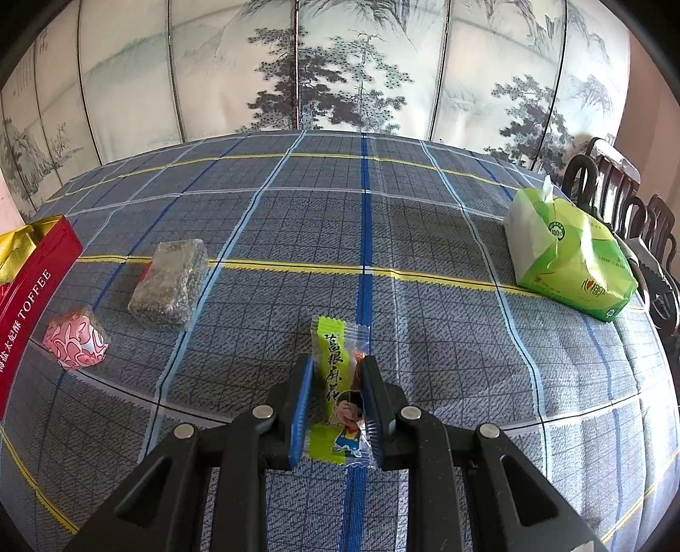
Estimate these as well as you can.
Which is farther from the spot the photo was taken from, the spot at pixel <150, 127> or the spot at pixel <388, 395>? the spot at pixel <150, 127>
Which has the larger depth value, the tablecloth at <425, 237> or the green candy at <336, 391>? the tablecloth
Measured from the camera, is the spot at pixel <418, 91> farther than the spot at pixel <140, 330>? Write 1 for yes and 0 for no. 1
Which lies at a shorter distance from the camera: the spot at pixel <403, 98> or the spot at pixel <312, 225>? the spot at pixel <312, 225>
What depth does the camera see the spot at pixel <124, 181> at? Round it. 31 centimetres
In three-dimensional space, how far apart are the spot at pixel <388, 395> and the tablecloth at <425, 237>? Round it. 15 centimetres
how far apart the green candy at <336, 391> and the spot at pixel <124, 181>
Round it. 47 centimetres
